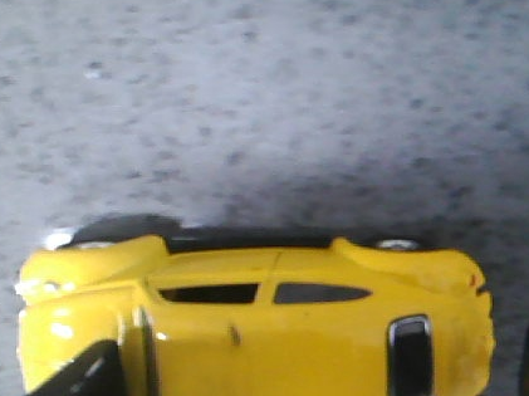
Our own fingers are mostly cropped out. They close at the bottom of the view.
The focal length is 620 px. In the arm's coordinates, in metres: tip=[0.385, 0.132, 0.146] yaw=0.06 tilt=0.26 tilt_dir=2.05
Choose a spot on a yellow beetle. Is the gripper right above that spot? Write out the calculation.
Yellow beetle: at (302, 356)
Going straight down, the gripper lands at: (334, 380)
Error right in the picture ≈ -0.006 m
Error up in the picture ≈ 0.006 m
Picture right, in the arm's axes = (cos(yaw), sin(yaw)) = (cos(0.06), sin(0.06)) = (0.998, 0.060)
Picture up, in the arm's axes = (-sin(yaw), cos(yaw)) = (-0.060, 0.998)
Move = error right × picture right + error up × picture up = -0.006 × (0.998, 0.060) + 0.006 × (-0.060, 0.998) = (-0.006, 0.006) m
New position = tip + move = (0.385, 0.132) + (-0.006, 0.006) = (0.379, 0.138) m
Length of the move = √((-0.006)² + 0.006²) = 0.008 m
Lined up (within 0.02 m)? 0.008 < 0.02, so yes
